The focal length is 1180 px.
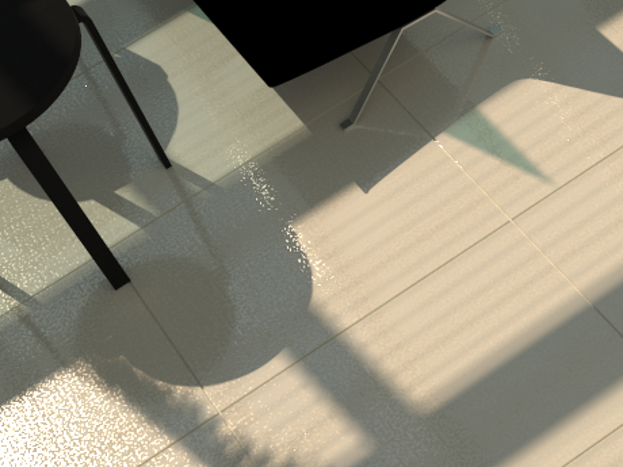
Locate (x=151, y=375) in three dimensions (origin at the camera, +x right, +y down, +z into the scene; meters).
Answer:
(-0.52, 0.46, 3.87)

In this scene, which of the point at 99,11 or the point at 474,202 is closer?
the point at 474,202

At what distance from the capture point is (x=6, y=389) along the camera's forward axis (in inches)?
157

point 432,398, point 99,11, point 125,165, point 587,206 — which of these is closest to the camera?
point 432,398

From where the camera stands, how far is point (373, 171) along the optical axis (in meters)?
4.15

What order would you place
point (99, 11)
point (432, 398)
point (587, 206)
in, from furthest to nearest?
point (99, 11) > point (587, 206) > point (432, 398)

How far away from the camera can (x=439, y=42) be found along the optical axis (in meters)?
4.44

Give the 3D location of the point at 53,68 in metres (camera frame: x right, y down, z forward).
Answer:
(-0.73, -0.46, 3.65)

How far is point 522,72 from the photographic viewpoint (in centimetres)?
425

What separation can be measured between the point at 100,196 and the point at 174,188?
27cm

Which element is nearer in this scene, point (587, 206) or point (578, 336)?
point (578, 336)

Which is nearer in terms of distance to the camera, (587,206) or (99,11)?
(587,206)

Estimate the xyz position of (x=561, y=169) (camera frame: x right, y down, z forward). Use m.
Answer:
(0.83, -0.21, 3.96)

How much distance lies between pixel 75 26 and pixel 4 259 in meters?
0.99

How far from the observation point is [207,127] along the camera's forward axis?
14.6ft

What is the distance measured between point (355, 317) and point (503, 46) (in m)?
1.21

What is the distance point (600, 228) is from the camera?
3.78m

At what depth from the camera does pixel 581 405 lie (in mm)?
3419

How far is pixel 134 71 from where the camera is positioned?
472 cm

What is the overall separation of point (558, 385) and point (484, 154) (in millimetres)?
941

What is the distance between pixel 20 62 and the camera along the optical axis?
3693 millimetres

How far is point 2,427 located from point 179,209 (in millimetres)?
961

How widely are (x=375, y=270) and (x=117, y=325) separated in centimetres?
88
